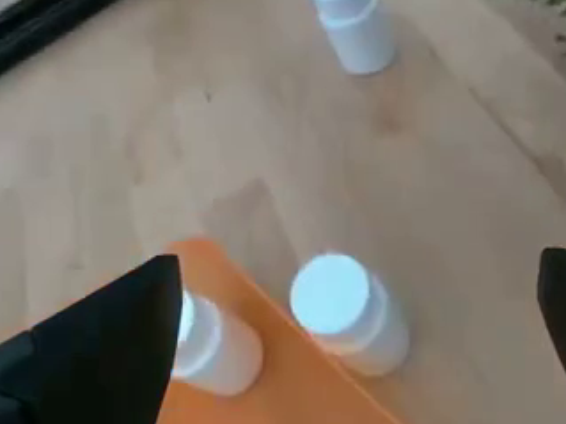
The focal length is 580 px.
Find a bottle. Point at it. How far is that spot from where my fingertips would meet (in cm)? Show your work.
Where the fingertips would meet: at (356, 270), depth ≈ 11.0 cm
Bottle: at (346, 313), depth ≈ 23.6 cm
Ahead = object depth − fingertip depth = 23.6 − 11.0 = 12.6 cm
Right of the fingertips ≈ 0.8 cm
Down from the fingertips ≈ 4.0 cm
Straight-line distance = √(ahead² + right² + down²) = √(12.6² + 0.8² + 4.0²) = 13.2 cm
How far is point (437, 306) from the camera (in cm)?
29.3
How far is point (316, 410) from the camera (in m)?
0.289
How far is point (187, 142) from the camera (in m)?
0.422
